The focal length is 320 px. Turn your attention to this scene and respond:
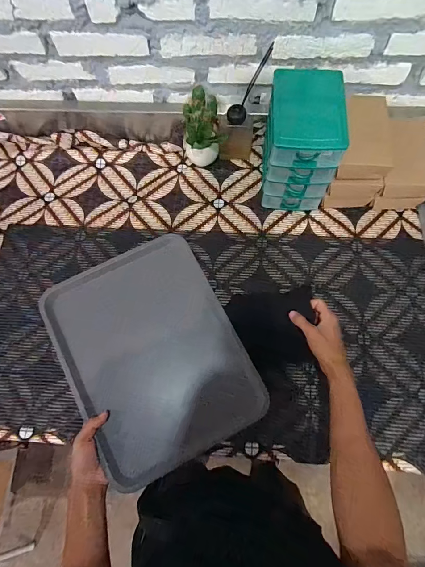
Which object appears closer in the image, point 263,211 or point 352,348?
point 352,348

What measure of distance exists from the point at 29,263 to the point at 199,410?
51.4 cm

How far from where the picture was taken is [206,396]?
1.792 ft

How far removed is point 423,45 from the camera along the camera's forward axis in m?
0.624

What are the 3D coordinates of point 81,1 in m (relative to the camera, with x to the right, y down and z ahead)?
(-0.239, -0.517, 0.587)

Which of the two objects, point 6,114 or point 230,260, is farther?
point 6,114

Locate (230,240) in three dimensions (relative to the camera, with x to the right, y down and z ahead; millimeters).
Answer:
(41, -99, 740)

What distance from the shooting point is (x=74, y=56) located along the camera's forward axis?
0.684 metres

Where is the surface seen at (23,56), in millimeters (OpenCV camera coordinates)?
(-409, -493, 694)

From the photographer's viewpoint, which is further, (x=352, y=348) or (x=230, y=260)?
(x=230, y=260)

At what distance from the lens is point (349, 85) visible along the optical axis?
0.709 m

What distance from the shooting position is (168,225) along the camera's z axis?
761 mm

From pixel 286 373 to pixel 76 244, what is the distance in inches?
21.63

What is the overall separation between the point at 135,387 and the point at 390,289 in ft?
1.816

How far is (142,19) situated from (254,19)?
213 mm

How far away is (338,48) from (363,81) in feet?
0.366

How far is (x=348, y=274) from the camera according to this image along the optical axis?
2.296 ft

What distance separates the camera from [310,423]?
600 millimetres

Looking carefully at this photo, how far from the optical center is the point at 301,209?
77.8cm

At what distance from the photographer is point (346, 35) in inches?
23.92

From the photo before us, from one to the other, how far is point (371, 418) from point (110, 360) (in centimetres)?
49.0
